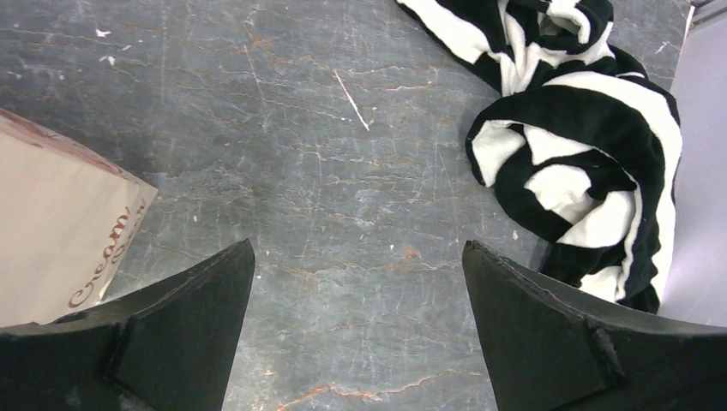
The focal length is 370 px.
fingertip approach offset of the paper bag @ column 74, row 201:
5.5 centimeters
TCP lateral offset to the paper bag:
left: 16.5 centimeters
